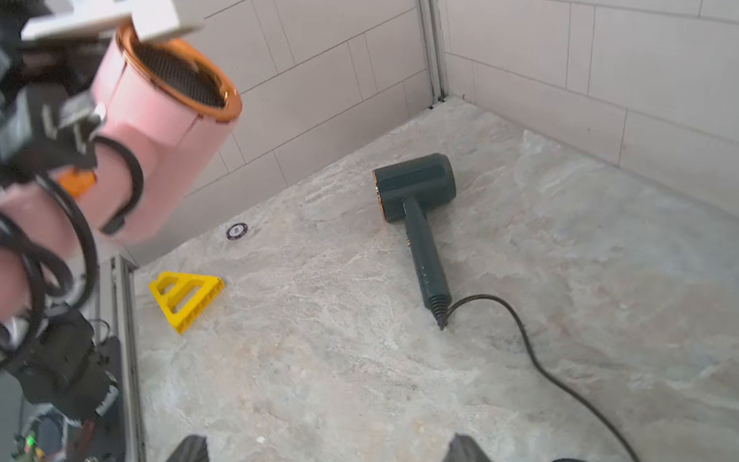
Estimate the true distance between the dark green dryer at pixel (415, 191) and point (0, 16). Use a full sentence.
As the crow flies, the dark green dryer at pixel (415, 191) to point (0, 16) is 511 mm.
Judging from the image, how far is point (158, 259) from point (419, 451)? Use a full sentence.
The distance separating point (158, 259) and point (419, 451) is roughly 565 mm.
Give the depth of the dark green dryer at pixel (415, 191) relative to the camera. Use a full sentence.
The depth of the dark green dryer at pixel (415, 191) is 649 mm.
